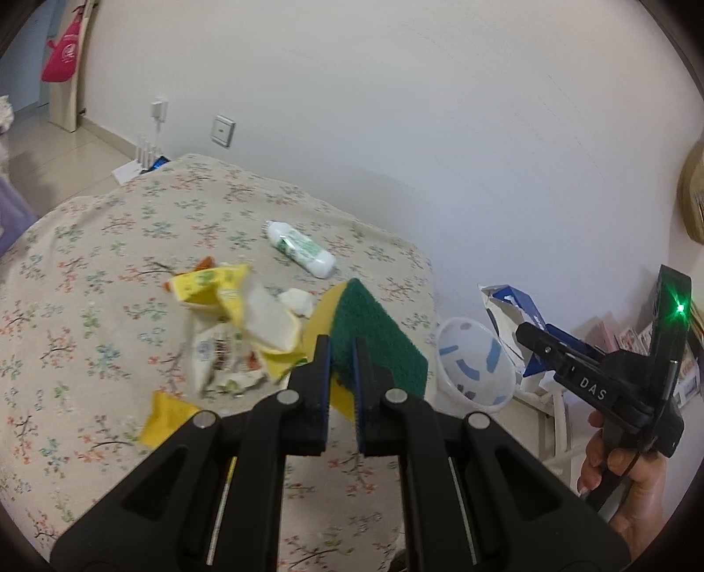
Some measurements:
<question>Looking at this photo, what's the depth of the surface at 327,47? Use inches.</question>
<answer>19 in.</answer>
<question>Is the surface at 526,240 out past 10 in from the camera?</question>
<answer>Yes.</answer>
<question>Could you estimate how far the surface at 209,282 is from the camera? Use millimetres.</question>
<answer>182 mm.</answer>
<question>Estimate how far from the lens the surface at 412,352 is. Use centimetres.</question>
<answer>15 cm.</answer>
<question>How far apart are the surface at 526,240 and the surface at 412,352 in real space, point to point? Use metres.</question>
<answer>0.58 m.</answer>
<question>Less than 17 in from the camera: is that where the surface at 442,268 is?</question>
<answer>No.</answer>
